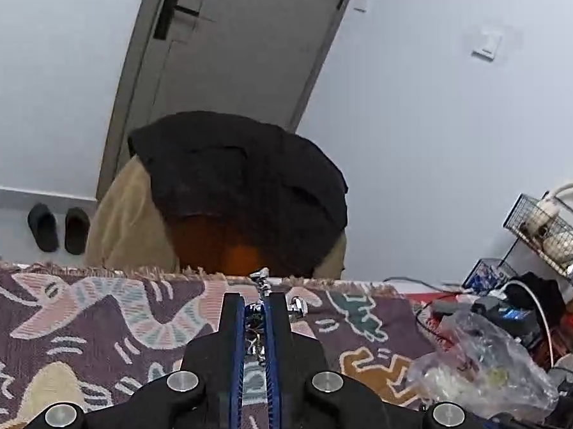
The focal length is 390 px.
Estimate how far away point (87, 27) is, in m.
1.347
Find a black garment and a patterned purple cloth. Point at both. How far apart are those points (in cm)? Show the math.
Black garment: at (253, 175), depth ≈ 78.6 cm
Patterned purple cloth: at (22, 342), depth ≈ 38.1 cm
Gap in the image plane ≈ 34.7 cm
Depth gap = 78.6 - 38.1 = 40.5 cm
Total distance = √(gap in the image plane² + depth gap²) = √(34.7² + 40.5²) = 53.3 cm
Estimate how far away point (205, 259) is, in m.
0.850
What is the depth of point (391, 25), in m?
1.392
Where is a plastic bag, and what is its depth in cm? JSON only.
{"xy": [476, 368], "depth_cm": 52.2}
